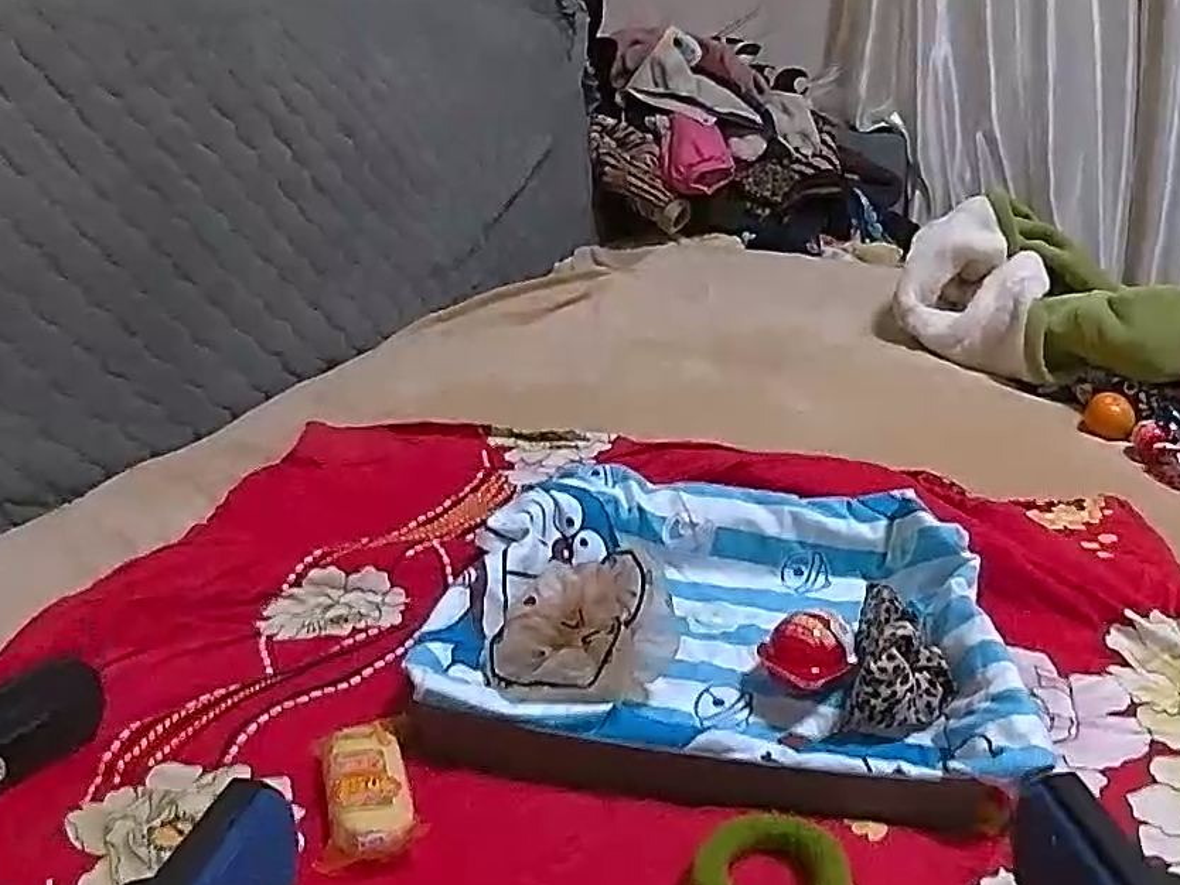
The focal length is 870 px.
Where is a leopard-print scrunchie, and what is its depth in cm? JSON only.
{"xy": [899, 663], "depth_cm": 45.0}
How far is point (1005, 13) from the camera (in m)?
2.15
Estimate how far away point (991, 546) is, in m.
0.60
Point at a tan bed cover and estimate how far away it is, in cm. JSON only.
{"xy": [740, 338], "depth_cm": 117.5}
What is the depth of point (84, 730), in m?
0.14
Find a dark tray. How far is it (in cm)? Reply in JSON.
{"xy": [698, 783], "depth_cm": 42.0}
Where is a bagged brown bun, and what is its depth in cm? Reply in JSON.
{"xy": [573, 628], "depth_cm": 48.5}
